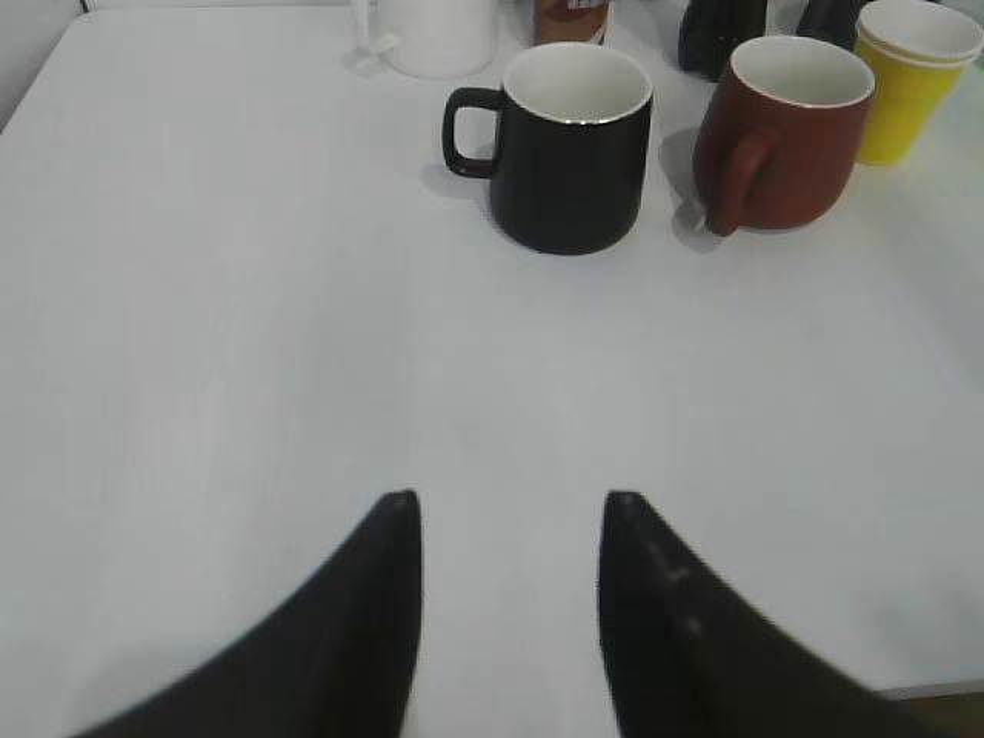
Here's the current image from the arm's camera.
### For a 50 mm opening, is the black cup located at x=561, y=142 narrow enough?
No

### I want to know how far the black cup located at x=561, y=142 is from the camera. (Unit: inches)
15.1 in

